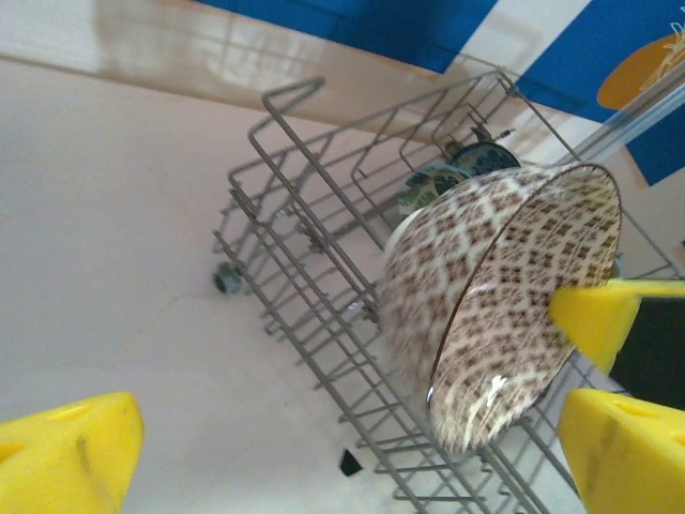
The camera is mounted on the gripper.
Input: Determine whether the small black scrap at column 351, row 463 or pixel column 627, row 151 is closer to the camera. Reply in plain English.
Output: Of the small black scrap at column 351, row 463 and pixel column 627, row 151, the lower depth value goes to the small black scrap at column 351, row 463.
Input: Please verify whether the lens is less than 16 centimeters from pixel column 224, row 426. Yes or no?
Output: no
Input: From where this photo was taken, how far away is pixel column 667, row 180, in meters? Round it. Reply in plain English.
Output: Relative to the camera, pixel column 667, row 180 sits at a depth of 0.71 meters.
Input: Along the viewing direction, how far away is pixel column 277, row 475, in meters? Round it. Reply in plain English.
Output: The depth of pixel column 277, row 475 is 0.39 meters.
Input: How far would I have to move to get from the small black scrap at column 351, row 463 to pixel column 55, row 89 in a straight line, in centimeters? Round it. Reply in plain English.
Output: The vector from the small black scrap at column 351, row 463 to pixel column 55, row 89 has a length of 53 centimeters.
